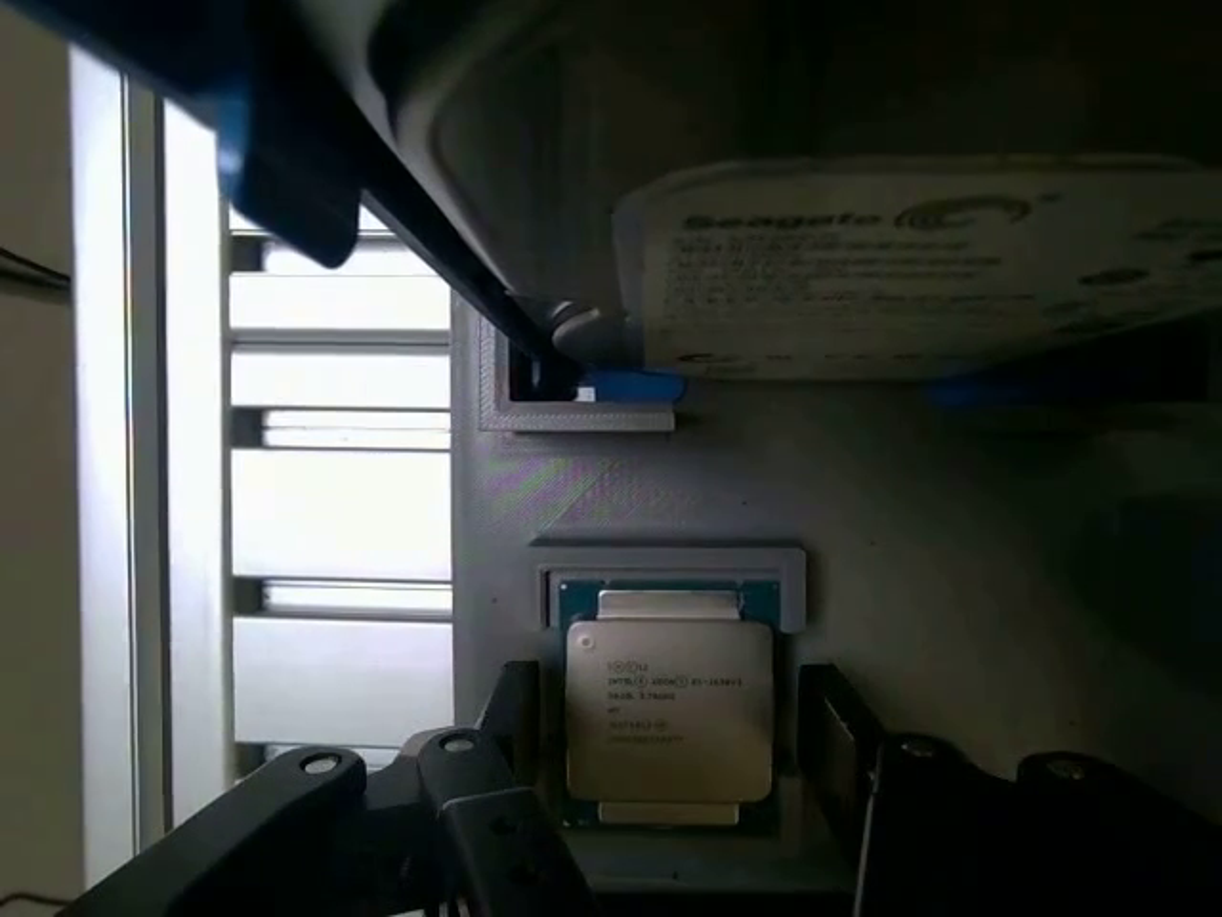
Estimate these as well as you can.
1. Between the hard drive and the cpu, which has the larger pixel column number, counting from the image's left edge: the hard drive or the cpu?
the hard drive
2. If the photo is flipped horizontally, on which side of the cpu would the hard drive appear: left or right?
left
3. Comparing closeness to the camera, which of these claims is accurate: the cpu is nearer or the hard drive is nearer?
the hard drive is nearer
